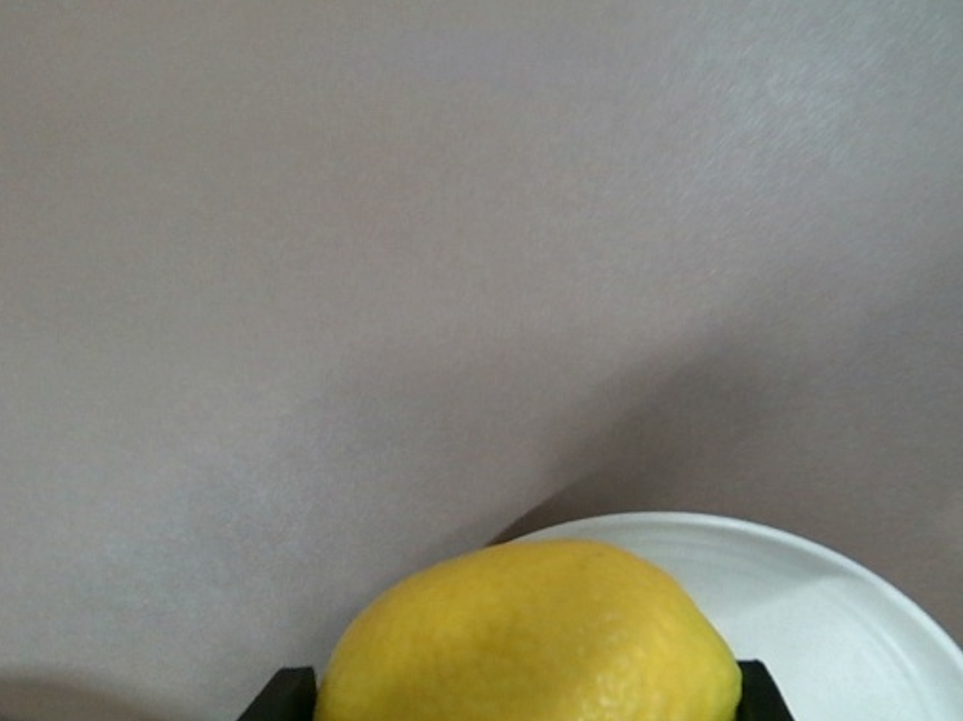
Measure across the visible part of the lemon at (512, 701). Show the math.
True span ≈ 7.6 cm
Opposite edges: (318, 701), (739, 701)
Span in pixels = 739 − 318 = 421 px
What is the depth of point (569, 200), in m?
0.197
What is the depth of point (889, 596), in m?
0.191
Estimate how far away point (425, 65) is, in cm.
19.5
